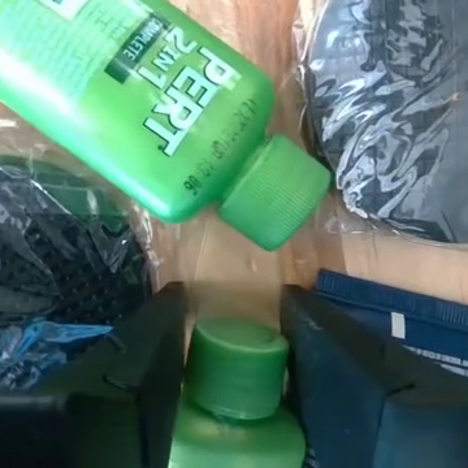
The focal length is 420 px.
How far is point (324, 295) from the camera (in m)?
0.100
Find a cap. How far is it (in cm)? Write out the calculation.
Position in the image: (278, 190)
Edge pixels: (245, 236), (306, 153)
Size in pixels = √((306 - 245)² + (236 - 153)²) = 103 px
Actual size ≈ 2.0 cm
Distance from the camera = focal length · actual size / size in pixels = 420 · 2.0 / 103 = 8.2 cm
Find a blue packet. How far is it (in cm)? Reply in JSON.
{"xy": [443, 329], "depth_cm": 9.9}
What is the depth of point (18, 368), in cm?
9.9
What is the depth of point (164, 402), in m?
0.078
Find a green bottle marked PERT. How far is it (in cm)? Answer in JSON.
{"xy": [115, 73], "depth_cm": 7.7}
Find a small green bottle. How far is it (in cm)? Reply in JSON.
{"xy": [235, 429], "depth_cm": 8.7}
